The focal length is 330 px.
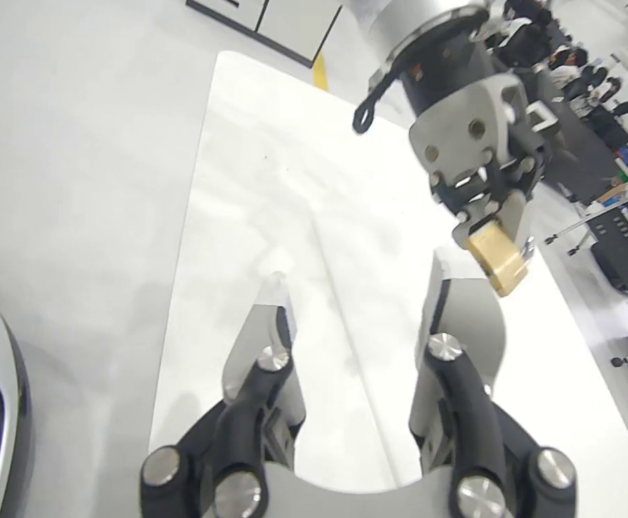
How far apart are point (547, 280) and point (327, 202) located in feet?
1.424

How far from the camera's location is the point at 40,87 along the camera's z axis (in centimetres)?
122.2

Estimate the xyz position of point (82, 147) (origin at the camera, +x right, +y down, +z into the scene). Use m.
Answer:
(-0.795, -0.388, 1.179)

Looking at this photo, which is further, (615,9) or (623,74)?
(615,9)

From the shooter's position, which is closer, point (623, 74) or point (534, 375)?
point (534, 375)

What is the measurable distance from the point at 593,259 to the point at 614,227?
897 millimetres

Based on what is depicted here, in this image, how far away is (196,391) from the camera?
22.2cm

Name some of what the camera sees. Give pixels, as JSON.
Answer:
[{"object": "padlock", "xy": [498, 263]}]

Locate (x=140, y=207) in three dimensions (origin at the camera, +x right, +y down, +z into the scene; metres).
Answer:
(-0.588, -0.178, 1.171)

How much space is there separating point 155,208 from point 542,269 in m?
1.182

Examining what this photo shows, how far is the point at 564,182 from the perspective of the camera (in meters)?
3.200

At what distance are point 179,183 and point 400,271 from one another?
1.152 meters

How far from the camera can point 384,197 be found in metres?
0.444

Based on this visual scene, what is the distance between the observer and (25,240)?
0.939 m

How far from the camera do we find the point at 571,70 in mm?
3248

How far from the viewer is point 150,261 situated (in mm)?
1089

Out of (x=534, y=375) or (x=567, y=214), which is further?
(x=567, y=214)

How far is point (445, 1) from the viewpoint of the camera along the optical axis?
18.1 cm
